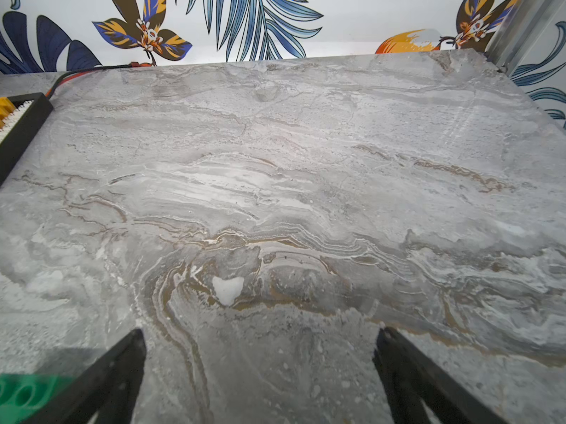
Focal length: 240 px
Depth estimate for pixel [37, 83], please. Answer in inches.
12.2 in.

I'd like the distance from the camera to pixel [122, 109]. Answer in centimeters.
Around 27.0 cm.

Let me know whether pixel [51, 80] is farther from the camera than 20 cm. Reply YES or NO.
YES

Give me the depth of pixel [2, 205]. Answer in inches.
7.5 in or so.

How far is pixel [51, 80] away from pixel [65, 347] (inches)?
About 14.8 in, straight-line.

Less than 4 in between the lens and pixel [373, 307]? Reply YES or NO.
NO

